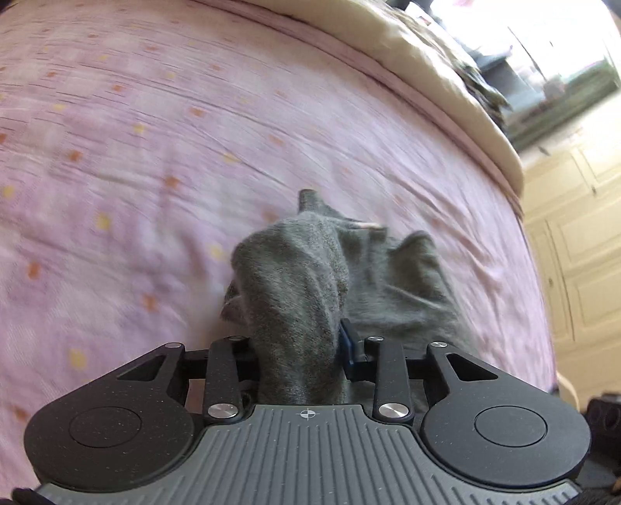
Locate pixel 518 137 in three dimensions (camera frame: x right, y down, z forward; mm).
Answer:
(2013, -1175, 2050)

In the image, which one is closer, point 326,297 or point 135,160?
point 326,297

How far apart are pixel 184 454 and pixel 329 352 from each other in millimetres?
82

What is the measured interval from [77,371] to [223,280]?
0.381 feet

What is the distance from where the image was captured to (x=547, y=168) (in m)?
1.497

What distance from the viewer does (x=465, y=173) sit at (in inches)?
22.16

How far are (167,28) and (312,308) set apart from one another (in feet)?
1.260

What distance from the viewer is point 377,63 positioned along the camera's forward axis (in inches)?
18.28

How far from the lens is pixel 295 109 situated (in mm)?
305

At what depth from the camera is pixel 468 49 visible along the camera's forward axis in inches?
63.11

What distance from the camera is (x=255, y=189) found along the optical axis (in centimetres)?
23.3

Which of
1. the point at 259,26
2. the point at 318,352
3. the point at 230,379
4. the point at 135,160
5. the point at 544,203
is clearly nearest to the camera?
the point at 230,379

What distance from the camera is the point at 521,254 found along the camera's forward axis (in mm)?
647

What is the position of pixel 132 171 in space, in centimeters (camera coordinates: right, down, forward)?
(-12.8, -6.4, 17.7)

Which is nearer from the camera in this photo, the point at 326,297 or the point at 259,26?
the point at 326,297

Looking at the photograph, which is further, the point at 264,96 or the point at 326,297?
the point at 264,96

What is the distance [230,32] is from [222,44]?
0.049 m

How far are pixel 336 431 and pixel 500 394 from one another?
4.7 cm

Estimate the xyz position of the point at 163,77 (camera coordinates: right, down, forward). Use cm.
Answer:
(-14.3, -18.1, 22.0)

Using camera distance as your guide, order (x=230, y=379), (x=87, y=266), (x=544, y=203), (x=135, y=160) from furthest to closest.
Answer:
1. (x=544, y=203)
2. (x=135, y=160)
3. (x=87, y=266)
4. (x=230, y=379)

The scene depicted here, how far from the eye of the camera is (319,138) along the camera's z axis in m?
0.305

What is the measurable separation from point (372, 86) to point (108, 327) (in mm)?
541

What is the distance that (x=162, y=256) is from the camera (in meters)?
0.172
